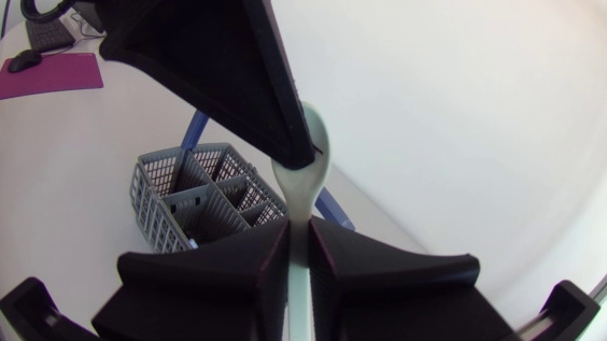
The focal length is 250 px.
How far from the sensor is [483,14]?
1.474ft

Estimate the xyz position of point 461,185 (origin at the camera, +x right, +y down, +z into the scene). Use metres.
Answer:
(0.456, 0.050, 0.604)

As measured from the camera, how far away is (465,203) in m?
0.604

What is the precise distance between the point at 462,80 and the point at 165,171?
724 millimetres

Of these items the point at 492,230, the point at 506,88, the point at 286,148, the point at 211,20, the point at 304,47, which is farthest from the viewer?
the point at 304,47

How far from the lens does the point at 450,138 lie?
598 mm

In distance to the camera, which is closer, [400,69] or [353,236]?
[353,236]

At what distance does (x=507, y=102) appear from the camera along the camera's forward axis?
0.486 meters

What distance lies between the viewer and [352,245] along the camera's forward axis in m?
0.066

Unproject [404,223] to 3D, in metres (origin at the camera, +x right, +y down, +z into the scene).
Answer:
(0.315, 0.169, 0.713)

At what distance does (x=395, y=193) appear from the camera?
2.335 feet

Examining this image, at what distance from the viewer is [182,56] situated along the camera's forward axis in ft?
0.213

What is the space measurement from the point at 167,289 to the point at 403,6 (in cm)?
80.7

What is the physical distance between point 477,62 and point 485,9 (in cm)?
18.2

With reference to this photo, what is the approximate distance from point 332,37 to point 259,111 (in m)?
0.758

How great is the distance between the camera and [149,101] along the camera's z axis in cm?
50.4

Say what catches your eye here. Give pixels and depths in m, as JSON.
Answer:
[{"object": "spoon", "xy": [304, 180], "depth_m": 0.095}, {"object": "basket", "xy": [198, 199], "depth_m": 0.284}]
